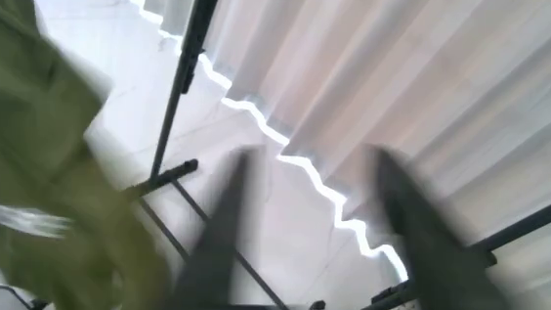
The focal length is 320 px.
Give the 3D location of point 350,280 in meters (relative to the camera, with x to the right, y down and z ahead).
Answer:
(0.307, 0.513, 1.259)

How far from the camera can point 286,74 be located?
4.694ft

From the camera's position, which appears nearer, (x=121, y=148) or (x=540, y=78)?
(x=540, y=78)

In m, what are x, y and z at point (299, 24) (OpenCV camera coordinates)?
(0.101, -0.539, 1.311)

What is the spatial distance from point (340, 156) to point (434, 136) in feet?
1.35

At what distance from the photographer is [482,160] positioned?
102.4 cm

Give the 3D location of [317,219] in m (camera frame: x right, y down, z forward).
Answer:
(0.191, 0.288, 1.390)

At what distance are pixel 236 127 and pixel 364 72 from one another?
65.6 cm

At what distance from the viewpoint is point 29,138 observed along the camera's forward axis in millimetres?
265

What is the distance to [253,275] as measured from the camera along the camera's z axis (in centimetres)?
108.9

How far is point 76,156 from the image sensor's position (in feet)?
0.92

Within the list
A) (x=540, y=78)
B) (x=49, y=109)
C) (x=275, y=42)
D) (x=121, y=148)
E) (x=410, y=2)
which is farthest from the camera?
(x=275, y=42)

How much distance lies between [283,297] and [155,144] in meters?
0.77

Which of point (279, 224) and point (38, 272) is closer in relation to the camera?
point (38, 272)

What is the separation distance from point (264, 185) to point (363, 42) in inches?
27.61

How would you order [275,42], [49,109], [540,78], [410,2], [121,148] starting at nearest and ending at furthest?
[49,109]
[540,78]
[410,2]
[121,148]
[275,42]

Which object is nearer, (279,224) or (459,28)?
(459,28)

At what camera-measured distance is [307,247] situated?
50.04 inches

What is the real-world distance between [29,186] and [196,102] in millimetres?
1298

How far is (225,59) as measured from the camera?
1.62 metres

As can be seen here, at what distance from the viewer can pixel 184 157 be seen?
129.6cm

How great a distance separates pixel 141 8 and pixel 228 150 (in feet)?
3.44

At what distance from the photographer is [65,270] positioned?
301 millimetres
